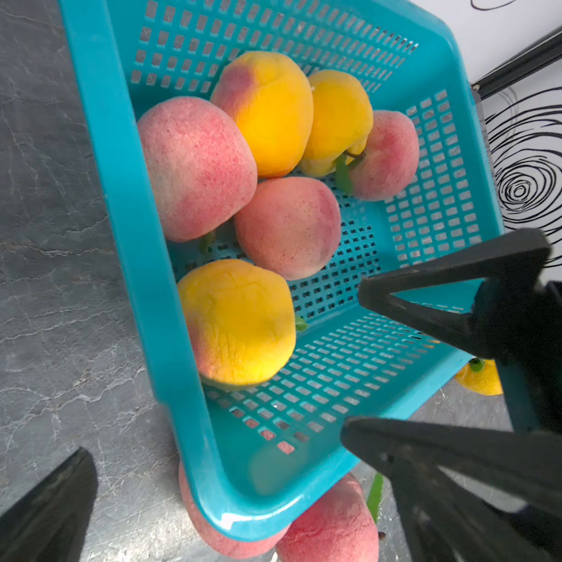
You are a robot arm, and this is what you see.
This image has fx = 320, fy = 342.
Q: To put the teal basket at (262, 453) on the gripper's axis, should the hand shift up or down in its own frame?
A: down
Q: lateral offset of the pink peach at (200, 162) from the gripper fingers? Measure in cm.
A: 2.1 centimetres to the left
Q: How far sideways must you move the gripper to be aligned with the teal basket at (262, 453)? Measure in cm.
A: 0.9 centimetres to the right
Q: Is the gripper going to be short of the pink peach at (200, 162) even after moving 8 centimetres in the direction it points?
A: yes
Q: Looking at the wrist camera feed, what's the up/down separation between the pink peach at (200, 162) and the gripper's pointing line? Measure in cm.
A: 6.8 centimetres up
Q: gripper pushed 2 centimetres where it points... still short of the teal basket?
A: yes
